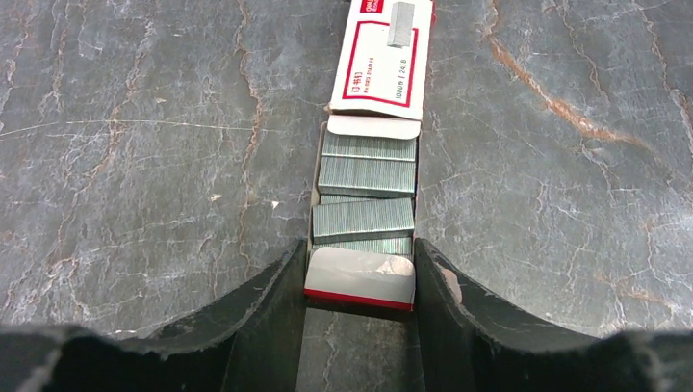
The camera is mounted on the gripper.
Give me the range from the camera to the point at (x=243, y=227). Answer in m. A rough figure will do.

0.16 m.

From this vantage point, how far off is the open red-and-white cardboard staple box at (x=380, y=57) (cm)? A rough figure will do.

17 cm.

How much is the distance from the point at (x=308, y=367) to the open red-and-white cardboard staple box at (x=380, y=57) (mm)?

121 mm.

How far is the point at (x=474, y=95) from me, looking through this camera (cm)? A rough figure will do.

18 cm.

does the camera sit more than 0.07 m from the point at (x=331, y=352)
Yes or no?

Yes.

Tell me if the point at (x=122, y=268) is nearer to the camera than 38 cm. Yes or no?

Yes.

